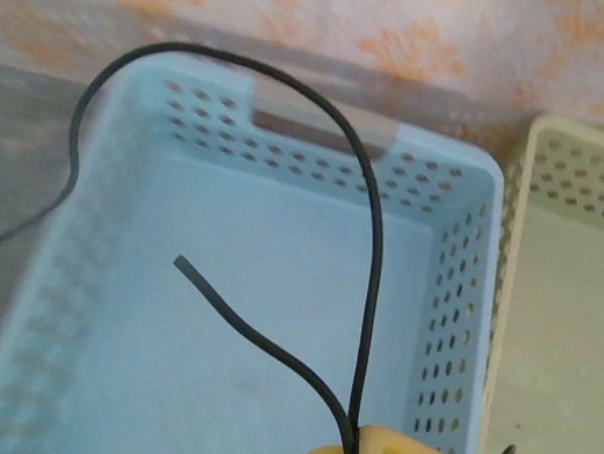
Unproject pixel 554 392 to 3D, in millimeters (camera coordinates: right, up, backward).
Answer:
(165, -108, -330)

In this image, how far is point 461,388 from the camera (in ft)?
0.841

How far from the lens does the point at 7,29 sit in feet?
1.091

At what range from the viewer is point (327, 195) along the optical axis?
1.162 ft

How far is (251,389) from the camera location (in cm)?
30.6

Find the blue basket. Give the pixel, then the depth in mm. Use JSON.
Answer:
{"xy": [459, 289], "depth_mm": 296}

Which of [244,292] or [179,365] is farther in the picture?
[244,292]

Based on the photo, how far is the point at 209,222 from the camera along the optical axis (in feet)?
1.111

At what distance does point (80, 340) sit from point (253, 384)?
0.315 ft

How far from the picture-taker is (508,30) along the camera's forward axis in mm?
263

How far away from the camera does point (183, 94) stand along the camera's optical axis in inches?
11.48

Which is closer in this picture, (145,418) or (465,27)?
(465,27)

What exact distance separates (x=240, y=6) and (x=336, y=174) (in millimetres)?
108

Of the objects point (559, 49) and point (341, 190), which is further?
point (341, 190)

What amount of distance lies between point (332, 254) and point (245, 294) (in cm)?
6.1

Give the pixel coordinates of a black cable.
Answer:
(375, 239)

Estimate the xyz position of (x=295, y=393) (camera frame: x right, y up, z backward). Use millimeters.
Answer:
(-3, -98, -308)

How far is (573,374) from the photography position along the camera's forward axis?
1.101 ft

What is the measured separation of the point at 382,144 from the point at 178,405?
184 mm
